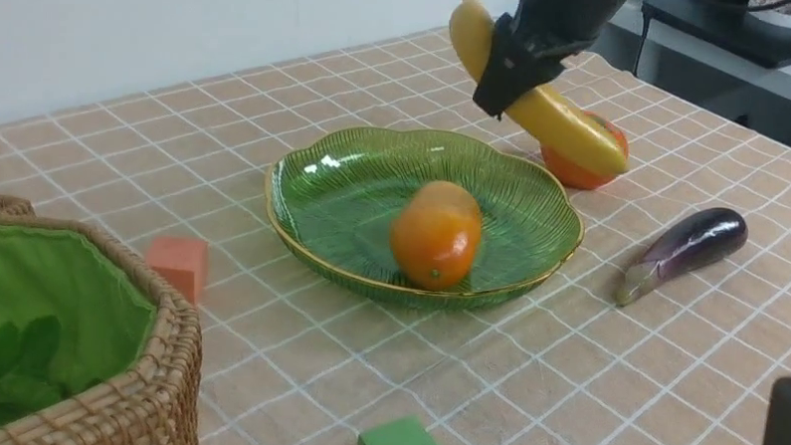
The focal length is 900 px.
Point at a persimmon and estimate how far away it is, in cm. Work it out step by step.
Pixel: (435, 234)
Opposite edges: (404, 209), (472, 263)
Size in the image = √((472 − 404)² + (263 − 209)²) = 87 px
Actual size ≈ 6.5 cm
Depth = focal length × actual size / size in the image = 900 × 6.5 / 87 = 67.2 cm
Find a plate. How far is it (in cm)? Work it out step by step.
Pixel: (341, 184)
Opposite edges: (266, 211), (583, 226)
Size in the image = √((583 − 266)² + (226 − 211)²) = 317 px
Actual size ≈ 25.1 cm
Depth = focal length × actual size / size in the image = 900 × 25.1 / 317 = 71.3 cm
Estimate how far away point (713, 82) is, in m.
1.488
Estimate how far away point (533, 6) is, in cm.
57.2
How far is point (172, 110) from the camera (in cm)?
89.5
